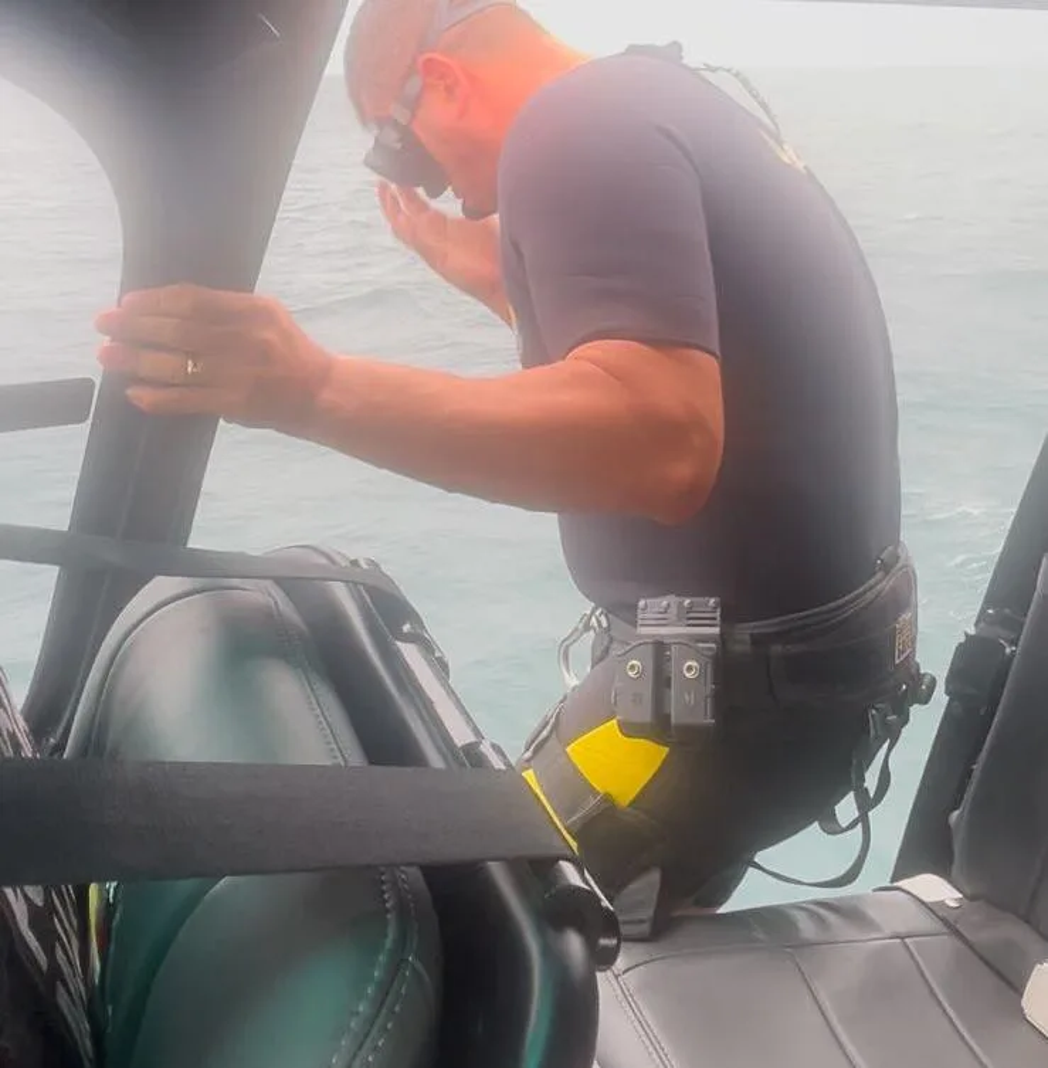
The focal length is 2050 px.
[request] Is the navy blue t-shirt @ x=725, y=288 at less than 0.7 meters from the camera? True or false?
[reply] False
[request] Give me the range from the camera to the spot at pixel x=847, y=728.
[reply] 1.73 meters
[request] Please tell me the depth of the carabiner @ x=575, y=638 as seen from the camera.
[reply] 1.88 meters
[request] what is distance of the spot at pixel x=136, y=785 to the camera
[reply] 1.09 meters
[request] camera to the spot at pixel x=172, y=431 distance pls
[reply] 1.69 meters
[request] How far does the camera sit from the spot at pixel x=111, y=460?
[reply] 1.70 meters
